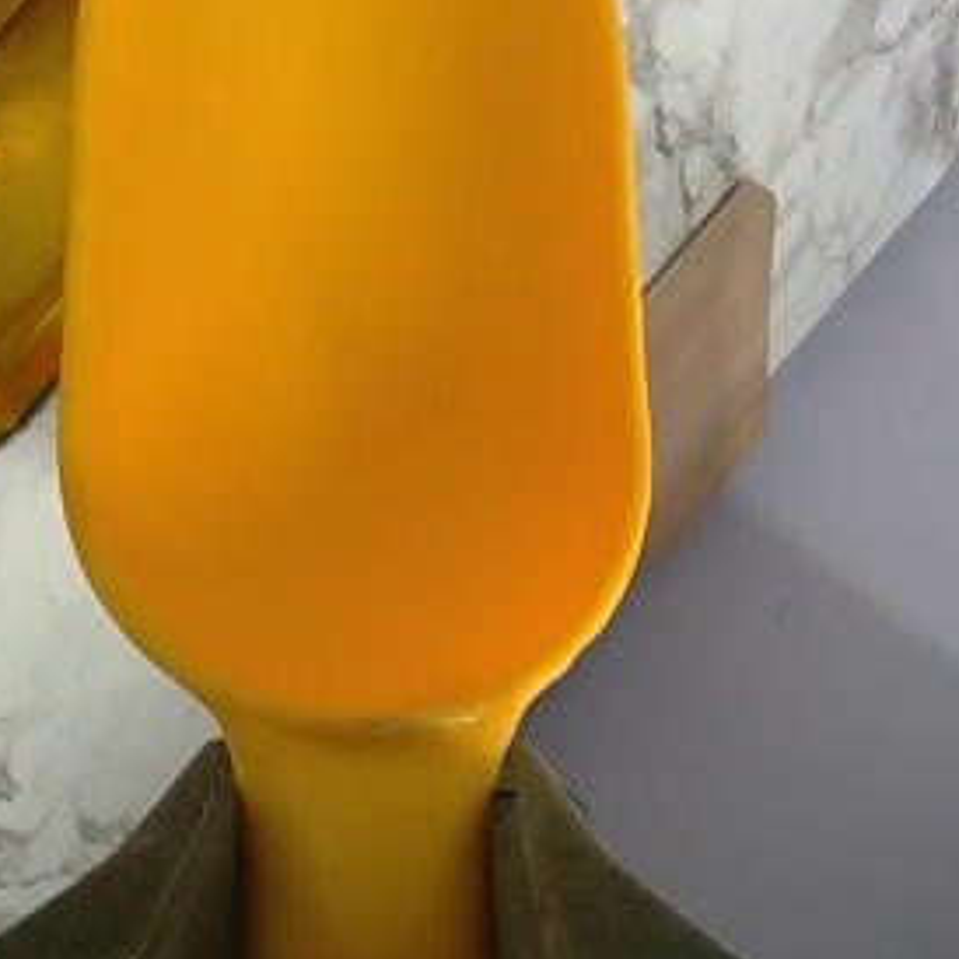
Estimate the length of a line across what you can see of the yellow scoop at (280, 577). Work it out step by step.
Real size ≈ 4.9 cm
Endpoints: (92, 577), (624, 577)
Apparent size = 624 - 92 = 532 px
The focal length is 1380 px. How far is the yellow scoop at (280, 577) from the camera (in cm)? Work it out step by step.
Distance = focal length · real size / apparent size = 1380 · 4.9 / 532 = 12.7 cm
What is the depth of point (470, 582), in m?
0.126
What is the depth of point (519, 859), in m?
0.107
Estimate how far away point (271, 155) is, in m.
0.133
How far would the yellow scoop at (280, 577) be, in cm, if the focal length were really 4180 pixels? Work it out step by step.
Distance = focal length · real size / apparent size = 4180 · 4.9 / 532 = 38.5 cm
